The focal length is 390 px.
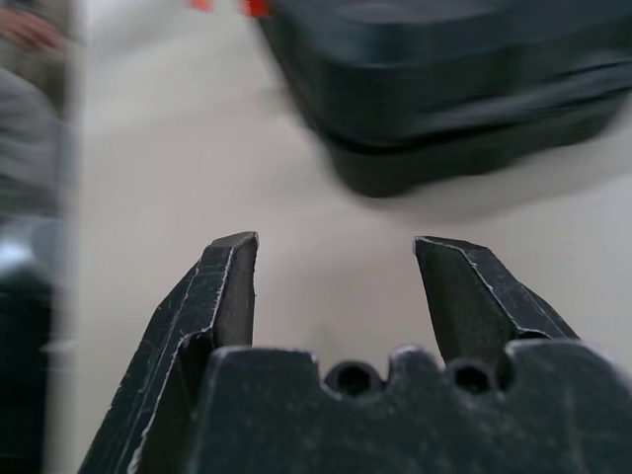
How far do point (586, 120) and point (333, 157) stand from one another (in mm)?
104

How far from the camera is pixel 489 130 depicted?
0.151 metres

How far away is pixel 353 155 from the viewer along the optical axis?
155mm

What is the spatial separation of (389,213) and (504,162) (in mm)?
55

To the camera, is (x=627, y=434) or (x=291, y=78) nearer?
(x=627, y=434)

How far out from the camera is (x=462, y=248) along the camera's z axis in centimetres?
8.0

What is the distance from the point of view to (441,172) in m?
0.160

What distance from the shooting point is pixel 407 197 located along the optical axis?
0.161 meters

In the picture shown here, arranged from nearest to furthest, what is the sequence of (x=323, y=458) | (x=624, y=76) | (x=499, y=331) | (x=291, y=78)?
(x=323, y=458), (x=499, y=331), (x=624, y=76), (x=291, y=78)

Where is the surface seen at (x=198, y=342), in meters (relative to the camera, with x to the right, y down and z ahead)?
(-0.018, 0.017, 0.061)

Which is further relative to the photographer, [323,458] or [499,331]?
[499,331]

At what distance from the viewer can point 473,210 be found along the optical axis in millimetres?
149

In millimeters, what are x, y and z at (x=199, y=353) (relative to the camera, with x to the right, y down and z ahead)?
(-18, 19, 62)

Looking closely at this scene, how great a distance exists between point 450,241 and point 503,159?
0.297 ft

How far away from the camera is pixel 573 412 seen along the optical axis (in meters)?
0.051

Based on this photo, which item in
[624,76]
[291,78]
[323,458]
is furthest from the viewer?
[291,78]

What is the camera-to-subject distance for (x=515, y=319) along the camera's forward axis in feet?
0.204

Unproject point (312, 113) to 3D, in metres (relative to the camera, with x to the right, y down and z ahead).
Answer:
(0.001, -0.055, 0.176)

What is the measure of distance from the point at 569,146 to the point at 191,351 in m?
0.174

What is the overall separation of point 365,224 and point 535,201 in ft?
0.215

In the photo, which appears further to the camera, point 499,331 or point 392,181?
point 392,181

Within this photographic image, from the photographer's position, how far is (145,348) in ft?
0.198
